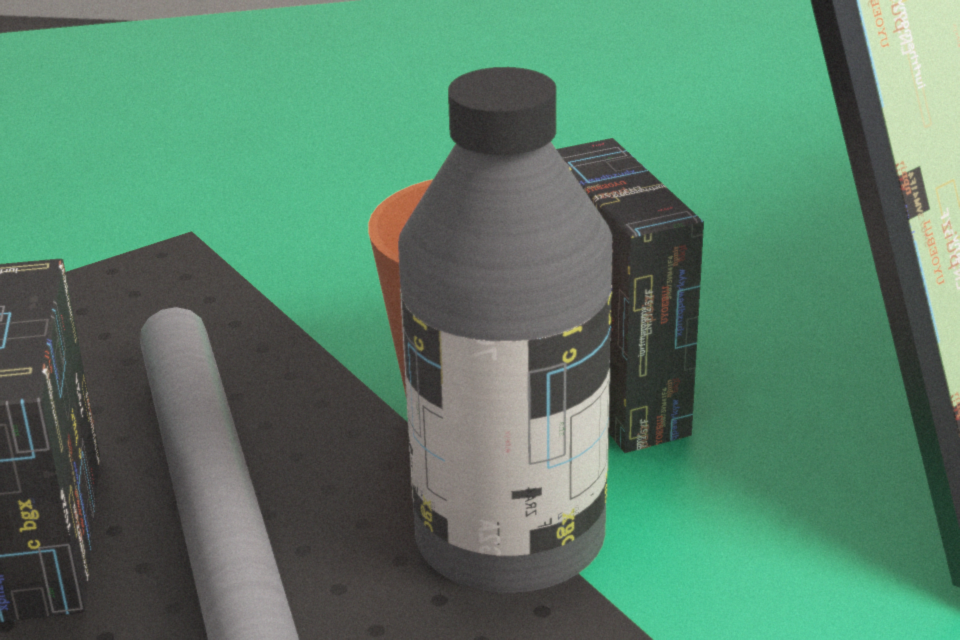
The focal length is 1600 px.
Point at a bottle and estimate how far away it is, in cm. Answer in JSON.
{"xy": [506, 345], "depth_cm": 44.8}
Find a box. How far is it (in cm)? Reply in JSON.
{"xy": [646, 294], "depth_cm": 52.7}
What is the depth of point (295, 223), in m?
0.71
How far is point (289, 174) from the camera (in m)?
0.75
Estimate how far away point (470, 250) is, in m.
0.44
